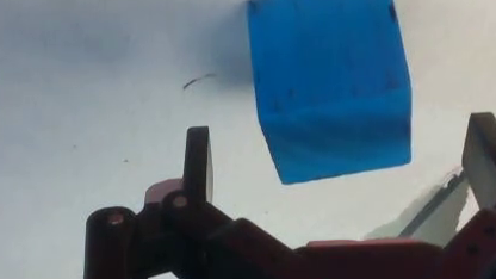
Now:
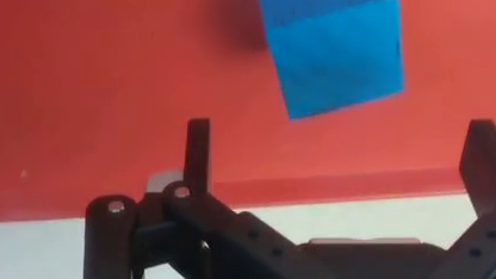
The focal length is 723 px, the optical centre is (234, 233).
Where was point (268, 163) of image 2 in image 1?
out of view
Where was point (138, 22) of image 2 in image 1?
out of view
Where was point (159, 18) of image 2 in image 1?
out of view
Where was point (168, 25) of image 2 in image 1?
out of view
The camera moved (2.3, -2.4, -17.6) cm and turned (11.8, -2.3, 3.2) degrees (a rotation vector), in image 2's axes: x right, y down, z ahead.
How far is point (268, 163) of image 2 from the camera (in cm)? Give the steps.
In image 1: out of view, so can't triangulate
Estimated depth ~ 40.2 cm
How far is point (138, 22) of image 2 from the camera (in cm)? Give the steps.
In image 1: out of view, so can't triangulate
Estimated depth ~ 32.0 cm
